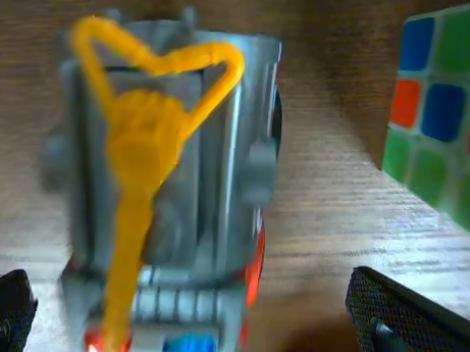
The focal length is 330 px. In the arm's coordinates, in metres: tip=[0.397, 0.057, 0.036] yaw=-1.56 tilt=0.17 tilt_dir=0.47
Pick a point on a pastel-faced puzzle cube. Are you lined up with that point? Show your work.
Pastel-faced puzzle cube: at (452, 143)
Going straight down, the gripper lands at: (200, 217)
Gap right in the picture ≈ 0.068 m
Gap up in the picture ≈ 0.042 m
Picture right, in the arm's axes = (cos(yaw), sin(yaw)) = (cos(-1.56), sin(-1.56)) = (0.011, -1.000)
Picture up, in the arm's axes = (-sin(yaw), cos(yaw)) = (1.000, 0.011)
Move = gap right * picture right + gap up * picture up = 0.068 * (0.011, -1.000) + 0.042 * (1.000, 0.011) = (0.043, -0.068) m
Target = tip + move = (0.397, 0.057) + (0.043, -0.068) = (0.440, -0.011) m
Distance to move = sqrt(0.043^2 + (-0.068)^2) = 0.080 m
Lined up (within 0.02 m)? 0.080 >= 0.02, so no
